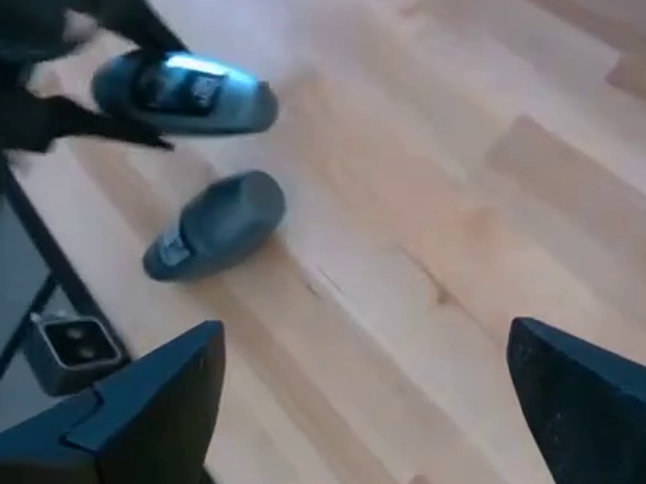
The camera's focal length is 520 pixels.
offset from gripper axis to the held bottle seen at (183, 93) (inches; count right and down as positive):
-3.3, -1.7
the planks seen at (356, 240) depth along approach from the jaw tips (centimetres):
17.3
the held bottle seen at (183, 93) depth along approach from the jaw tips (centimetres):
16.8
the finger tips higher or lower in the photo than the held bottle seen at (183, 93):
lower
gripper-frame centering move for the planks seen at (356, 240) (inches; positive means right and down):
0.1, 1.3
